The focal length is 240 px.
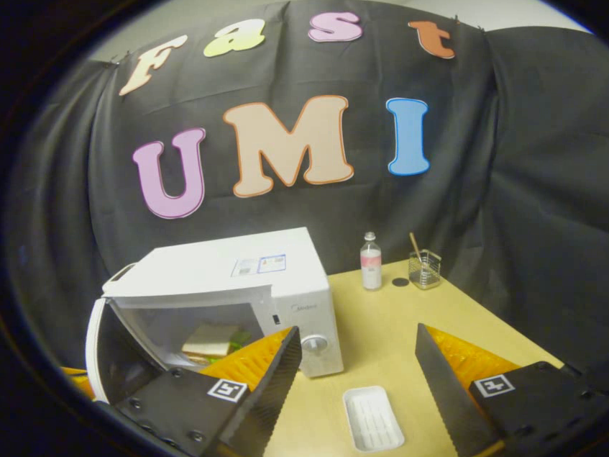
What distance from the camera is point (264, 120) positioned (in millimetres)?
594

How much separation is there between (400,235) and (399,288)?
224 millimetres

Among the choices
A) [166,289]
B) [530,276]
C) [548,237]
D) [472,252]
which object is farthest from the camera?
[472,252]

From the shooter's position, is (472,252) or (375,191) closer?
(375,191)

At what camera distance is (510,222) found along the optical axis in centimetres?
63.0

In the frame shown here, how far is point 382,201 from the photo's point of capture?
70.8 centimetres

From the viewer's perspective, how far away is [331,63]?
1.786 ft

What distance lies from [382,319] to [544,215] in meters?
0.714

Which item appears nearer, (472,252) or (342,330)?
(342,330)

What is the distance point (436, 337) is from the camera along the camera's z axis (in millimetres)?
103

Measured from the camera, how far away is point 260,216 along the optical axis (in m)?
0.698

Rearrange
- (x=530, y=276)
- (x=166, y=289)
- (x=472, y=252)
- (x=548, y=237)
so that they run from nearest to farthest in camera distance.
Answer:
(x=166, y=289)
(x=548, y=237)
(x=530, y=276)
(x=472, y=252)

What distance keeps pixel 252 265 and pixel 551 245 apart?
0.936 meters

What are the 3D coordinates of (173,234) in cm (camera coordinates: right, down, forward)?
(-45.6, 2.0, 70.1)

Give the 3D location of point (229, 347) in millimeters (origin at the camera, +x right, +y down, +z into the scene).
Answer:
(-157, 246, 367)

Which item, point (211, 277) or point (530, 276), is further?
point (530, 276)

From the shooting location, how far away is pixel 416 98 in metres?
0.584

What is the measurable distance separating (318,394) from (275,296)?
244 millimetres

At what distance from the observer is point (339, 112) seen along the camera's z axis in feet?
1.957

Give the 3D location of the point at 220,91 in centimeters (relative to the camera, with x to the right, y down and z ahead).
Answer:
(-29.2, -47.2, 56.2)

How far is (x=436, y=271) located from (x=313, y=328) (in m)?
0.471

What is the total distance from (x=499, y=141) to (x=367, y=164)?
23.60 inches

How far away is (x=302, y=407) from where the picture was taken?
11.27 inches
